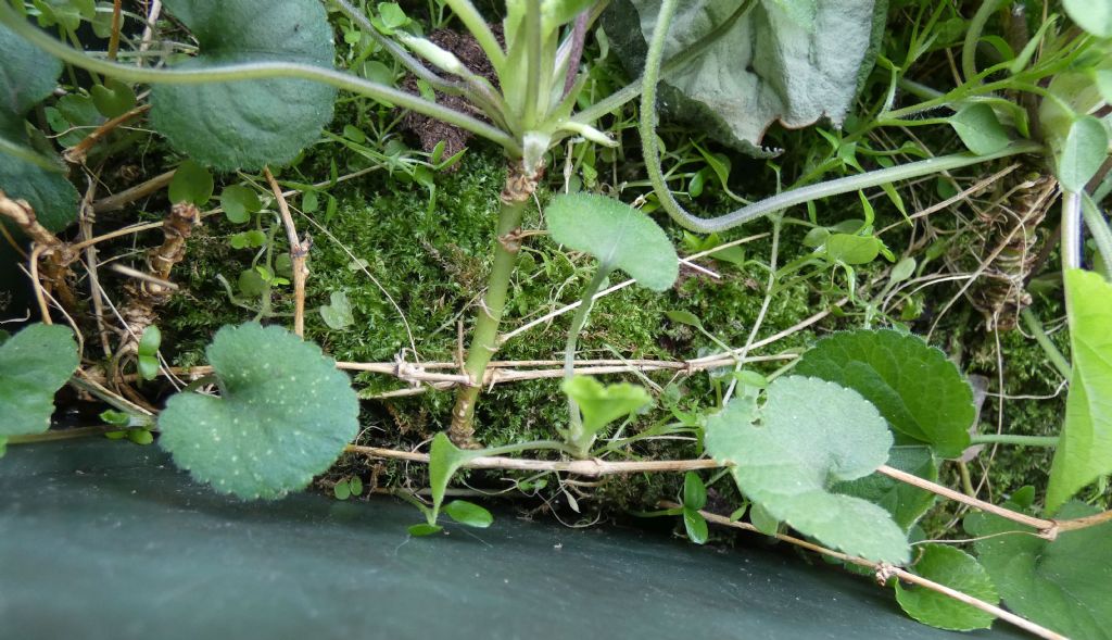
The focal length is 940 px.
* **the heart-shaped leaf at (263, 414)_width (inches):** 1
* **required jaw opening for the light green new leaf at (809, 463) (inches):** 1
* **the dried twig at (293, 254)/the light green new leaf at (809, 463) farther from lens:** dried twig
